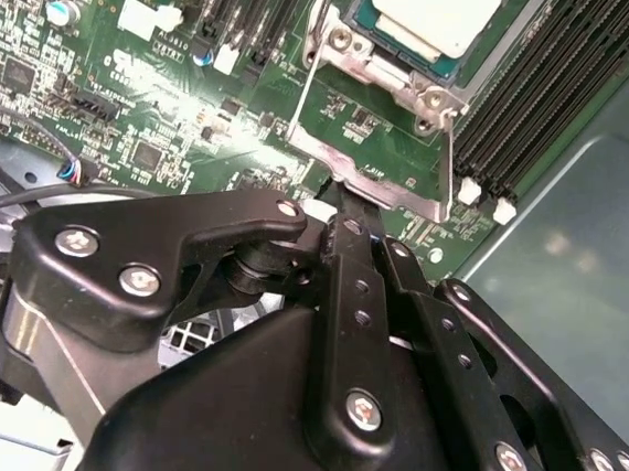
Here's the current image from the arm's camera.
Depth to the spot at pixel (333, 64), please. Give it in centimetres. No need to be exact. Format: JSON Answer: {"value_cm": 18}
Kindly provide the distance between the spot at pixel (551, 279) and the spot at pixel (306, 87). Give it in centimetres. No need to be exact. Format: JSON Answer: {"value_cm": 13}
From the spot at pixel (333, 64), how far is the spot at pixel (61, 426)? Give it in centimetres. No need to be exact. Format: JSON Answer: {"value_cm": 18}
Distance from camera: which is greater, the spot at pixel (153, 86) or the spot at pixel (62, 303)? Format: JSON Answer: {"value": "spot at pixel (153, 86)"}
